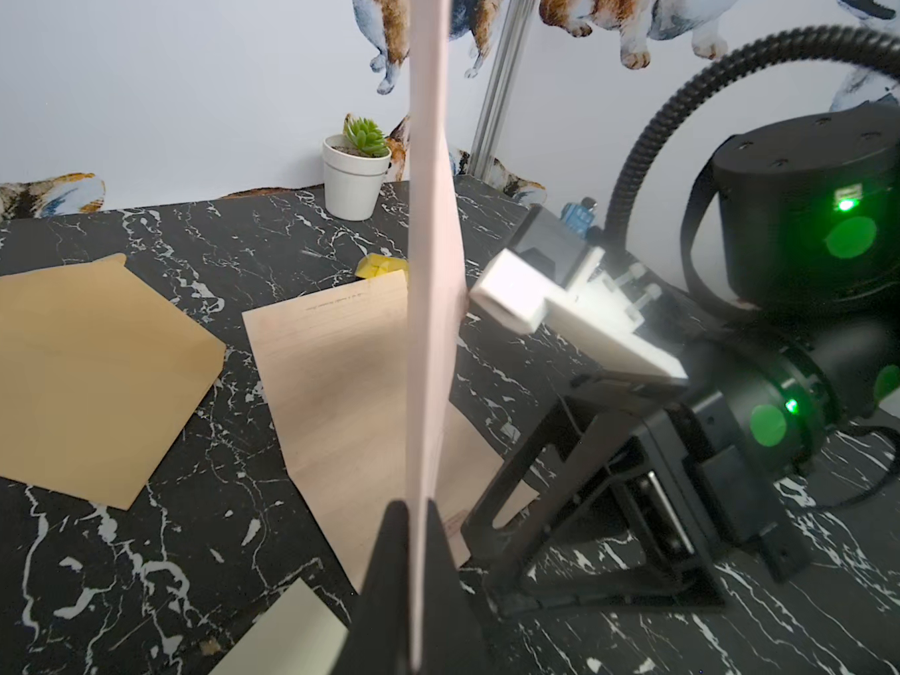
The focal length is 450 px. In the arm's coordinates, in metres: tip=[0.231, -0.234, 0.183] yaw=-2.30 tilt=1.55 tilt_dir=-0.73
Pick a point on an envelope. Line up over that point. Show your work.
Envelope: pixel (49, 383)
Spot straight below the gripper: (415, 523)
Error right in the picture ≈ -0.217 m
Error up in the picture ≈ 0.174 m
Picture right, in the arm's axes = (cos(yaw), sin(yaw)) = (cos(-2.30), sin(-2.30)) = (-0.666, -0.746)
Picture up, in the arm's axes = (-sin(yaw), cos(yaw)) = (0.746, -0.666)
Move = error right × picture right + error up × picture up = -0.217 × (-0.666, -0.746) + 0.174 × (0.746, -0.666) = (0.274, 0.046) m
Target = tip + move = (0.231, -0.234) + (0.274, 0.046) = (0.505, -0.188) m
Length of the move = √(0.274² + 0.046²) = 0.278 m
Lined up before the move (within 0.02 m)? 0.278 ≥ 0.02, so no
